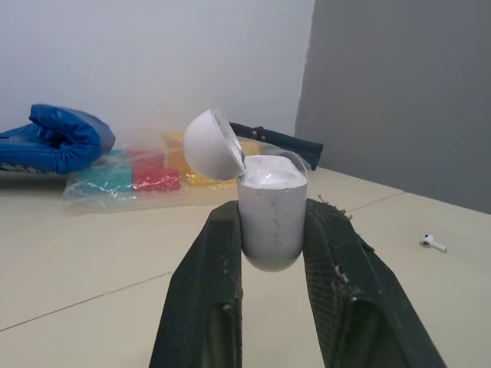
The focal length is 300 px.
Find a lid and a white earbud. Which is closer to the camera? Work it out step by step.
Lid: pixel (213, 153), depth ≈ 8.0 cm
White earbud: pixel (428, 241), depth ≈ 36.0 cm
Comparison: 8.0 < 36.0
Closer: lid
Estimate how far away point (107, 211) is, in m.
0.346
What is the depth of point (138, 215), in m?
0.349
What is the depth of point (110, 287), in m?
0.219
